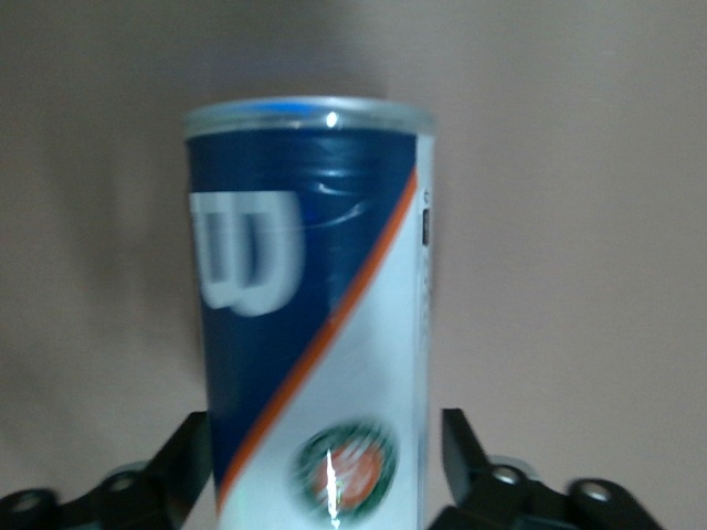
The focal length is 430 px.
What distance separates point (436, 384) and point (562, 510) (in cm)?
10.5

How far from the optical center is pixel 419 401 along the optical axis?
0.428 feet

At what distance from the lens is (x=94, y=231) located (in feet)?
0.570

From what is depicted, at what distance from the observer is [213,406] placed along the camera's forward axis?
11.6 centimetres

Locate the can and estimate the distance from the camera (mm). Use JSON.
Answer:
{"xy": [315, 276], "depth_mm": 100}

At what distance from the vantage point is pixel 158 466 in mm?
116

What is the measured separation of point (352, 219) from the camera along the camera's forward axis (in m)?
0.099

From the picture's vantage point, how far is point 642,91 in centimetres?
20.0

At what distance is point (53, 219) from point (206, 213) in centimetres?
10.7

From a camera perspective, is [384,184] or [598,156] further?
[598,156]

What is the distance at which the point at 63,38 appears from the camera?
0.534 feet

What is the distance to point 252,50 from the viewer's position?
17.3cm

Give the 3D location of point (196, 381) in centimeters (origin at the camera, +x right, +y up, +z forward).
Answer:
(-7.1, -5.1, 18.9)

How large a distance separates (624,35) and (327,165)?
0.185 meters

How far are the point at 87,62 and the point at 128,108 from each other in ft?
0.072

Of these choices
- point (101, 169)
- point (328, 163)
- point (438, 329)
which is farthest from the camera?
point (438, 329)

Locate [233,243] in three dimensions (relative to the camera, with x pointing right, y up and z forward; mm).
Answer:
(-29, 6, 101)

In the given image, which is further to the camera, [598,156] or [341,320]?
[598,156]
